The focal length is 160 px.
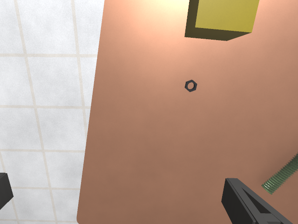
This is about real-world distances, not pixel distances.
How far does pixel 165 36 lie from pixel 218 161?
5.37 inches

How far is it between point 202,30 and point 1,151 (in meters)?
0.233

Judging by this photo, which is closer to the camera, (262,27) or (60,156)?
(262,27)

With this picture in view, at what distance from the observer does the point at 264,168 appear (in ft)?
0.577

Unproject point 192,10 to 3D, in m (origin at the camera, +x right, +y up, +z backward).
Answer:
(0.032, 0.074, -0.119)

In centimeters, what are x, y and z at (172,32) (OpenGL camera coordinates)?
(2.0, 6.9, -14.2)

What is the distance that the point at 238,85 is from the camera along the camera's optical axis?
0.500ft

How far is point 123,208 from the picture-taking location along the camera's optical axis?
194mm

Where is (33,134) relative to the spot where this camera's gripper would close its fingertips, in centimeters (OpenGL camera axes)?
(-10.6, 1.4, -9.1)

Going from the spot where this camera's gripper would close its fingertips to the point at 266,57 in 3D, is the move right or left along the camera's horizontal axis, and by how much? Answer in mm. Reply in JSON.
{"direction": "right", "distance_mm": 121}

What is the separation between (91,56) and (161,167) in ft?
0.436

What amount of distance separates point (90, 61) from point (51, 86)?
0.153ft

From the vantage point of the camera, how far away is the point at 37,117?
0.551ft

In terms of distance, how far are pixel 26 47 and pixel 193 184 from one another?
218 millimetres

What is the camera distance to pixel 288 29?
0.139m

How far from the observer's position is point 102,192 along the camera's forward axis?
7.43 inches

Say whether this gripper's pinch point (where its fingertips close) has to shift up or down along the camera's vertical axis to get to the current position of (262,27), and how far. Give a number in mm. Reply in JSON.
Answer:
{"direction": "up", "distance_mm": 110}

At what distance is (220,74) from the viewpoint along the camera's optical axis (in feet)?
0.493

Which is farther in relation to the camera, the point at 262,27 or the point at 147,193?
the point at 147,193

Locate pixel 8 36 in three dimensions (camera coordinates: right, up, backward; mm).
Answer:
(-127, 68, -147)

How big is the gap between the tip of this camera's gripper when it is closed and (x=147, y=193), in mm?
119

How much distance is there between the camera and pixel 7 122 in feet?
0.558

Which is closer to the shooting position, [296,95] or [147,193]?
[296,95]

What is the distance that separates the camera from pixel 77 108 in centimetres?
16.4

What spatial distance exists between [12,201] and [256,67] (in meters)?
0.307
